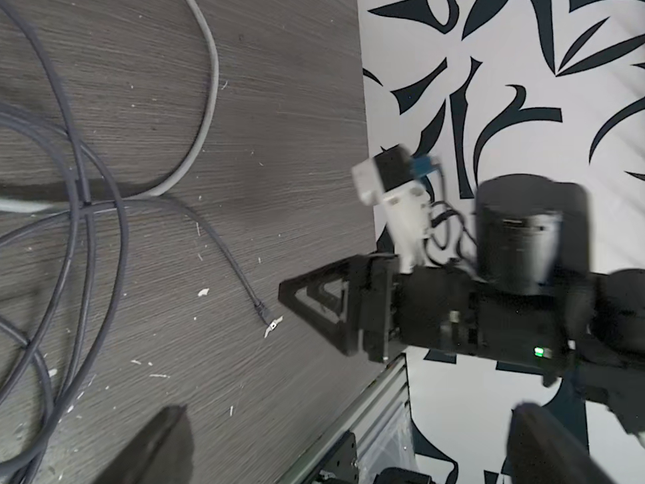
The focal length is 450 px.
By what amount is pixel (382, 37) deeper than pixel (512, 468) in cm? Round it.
67
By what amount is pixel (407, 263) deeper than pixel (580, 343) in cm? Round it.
7
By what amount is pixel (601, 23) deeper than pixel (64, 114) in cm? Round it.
28
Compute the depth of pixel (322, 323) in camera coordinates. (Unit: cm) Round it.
34
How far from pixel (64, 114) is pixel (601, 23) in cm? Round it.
68
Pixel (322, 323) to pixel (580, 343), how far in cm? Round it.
17
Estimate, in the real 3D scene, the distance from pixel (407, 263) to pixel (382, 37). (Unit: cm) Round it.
56
